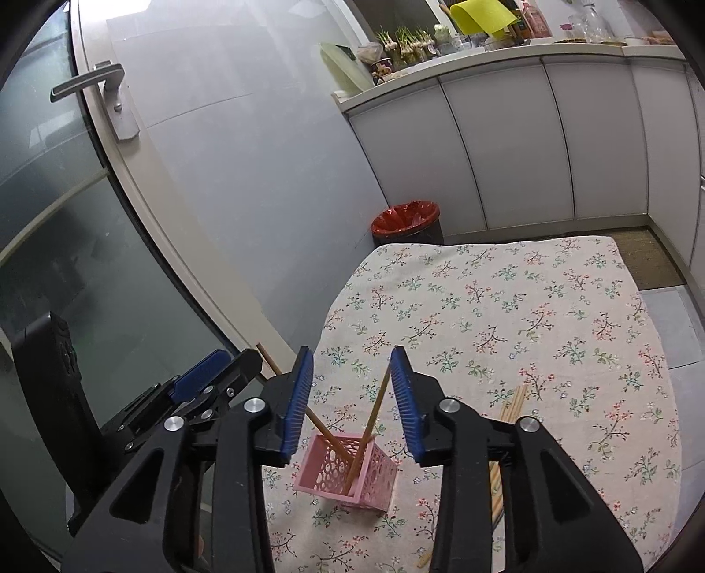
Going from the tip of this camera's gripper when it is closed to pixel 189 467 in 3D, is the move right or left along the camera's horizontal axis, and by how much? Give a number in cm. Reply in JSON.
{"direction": "left", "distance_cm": 5.0}

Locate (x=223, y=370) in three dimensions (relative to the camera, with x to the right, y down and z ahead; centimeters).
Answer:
(-7.4, 4.8, 13.9)

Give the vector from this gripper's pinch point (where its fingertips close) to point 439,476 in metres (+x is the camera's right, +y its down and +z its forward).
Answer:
(0.102, 0.186, 0.124)

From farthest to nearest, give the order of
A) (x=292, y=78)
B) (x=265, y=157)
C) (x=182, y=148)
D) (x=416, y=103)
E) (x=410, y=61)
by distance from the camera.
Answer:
(x=410, y=61) > (x=416, y=103) > (x=292, y=78) > (x=265, y=157) > (x=182, y=148)

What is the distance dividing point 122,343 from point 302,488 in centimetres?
27.9

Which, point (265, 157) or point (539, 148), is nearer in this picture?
point (265, 157)

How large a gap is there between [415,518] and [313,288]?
1.967 ft

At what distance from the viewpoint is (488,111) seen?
0.697 m

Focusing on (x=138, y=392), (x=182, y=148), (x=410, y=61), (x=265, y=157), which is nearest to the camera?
(x=138, y=392)

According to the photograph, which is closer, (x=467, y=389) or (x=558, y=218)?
(x=467, y=389)

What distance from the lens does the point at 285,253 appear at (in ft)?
2.151

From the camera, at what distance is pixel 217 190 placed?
1.642 feet

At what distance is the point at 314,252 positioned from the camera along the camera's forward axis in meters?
0.745

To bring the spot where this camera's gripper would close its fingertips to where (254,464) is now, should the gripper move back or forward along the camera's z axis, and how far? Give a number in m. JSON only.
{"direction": "back", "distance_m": 0.072}

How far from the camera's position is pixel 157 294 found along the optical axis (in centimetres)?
30.5

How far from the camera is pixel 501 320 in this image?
1.270 feet

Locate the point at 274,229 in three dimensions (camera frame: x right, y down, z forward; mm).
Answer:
(-189, -141, 630)

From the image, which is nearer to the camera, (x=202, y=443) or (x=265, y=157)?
(x=202, y=443)

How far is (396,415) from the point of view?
0.351m

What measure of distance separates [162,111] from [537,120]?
1.074m

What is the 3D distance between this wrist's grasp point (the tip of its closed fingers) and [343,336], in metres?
0.388

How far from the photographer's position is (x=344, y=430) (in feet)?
1.197

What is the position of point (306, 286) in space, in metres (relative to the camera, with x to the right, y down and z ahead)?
(-0.121, -0.005, 0.710)

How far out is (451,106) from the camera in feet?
2.437

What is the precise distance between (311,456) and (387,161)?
3.384 feet

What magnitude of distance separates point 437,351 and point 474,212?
78.3 cm

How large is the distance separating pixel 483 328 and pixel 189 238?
1.529ft
